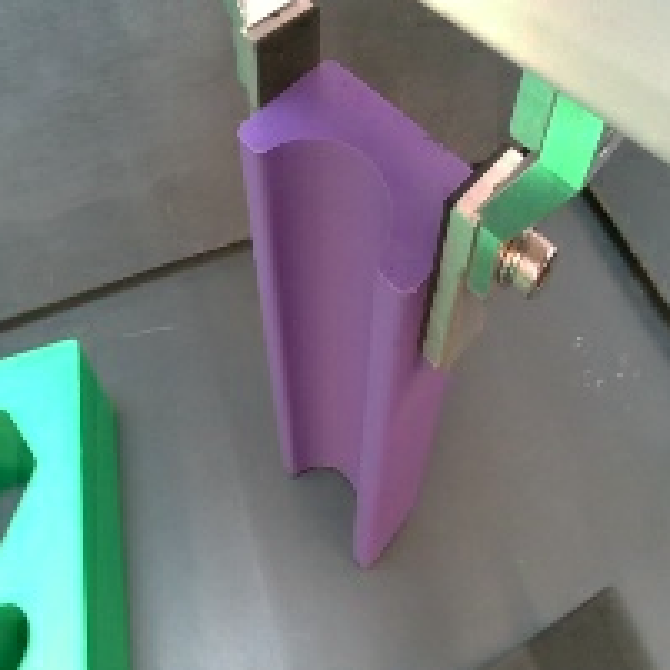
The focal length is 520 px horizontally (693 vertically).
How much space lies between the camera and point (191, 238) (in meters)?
0.304

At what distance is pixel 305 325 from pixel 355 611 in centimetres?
10.4

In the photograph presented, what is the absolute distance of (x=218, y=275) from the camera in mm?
311

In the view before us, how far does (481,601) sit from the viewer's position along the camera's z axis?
23.2 centimetres

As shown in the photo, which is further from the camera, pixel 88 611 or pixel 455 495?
pixel 455 495

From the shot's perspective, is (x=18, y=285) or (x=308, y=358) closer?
(x=308, y=358)

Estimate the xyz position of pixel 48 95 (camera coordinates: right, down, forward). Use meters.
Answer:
(-0.152, -0.095, 0.274)

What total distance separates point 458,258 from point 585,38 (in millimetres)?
51

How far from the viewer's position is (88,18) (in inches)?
10.76

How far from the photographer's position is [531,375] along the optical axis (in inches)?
11.18

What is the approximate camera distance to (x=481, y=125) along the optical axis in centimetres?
34.0

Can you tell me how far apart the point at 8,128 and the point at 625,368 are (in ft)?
1.131

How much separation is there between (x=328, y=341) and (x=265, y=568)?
3.64 inches

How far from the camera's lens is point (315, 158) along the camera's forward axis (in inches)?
5.73

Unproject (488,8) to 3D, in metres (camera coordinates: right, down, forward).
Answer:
(0.021, -0.033, 0.071)

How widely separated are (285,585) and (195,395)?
9.0cm

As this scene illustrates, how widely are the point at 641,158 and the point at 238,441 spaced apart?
0.268m

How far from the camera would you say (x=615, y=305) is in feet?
1.001

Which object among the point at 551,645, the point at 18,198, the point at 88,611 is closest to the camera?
the point at 88,611

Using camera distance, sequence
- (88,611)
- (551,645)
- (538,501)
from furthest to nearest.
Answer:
1. (538,501)
2. (551,645)
3. (88,611)

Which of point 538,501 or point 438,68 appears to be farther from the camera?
point 438,68

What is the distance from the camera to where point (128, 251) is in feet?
0.973

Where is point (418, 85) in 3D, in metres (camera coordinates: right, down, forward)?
(0.051, -0.116, 0.325)
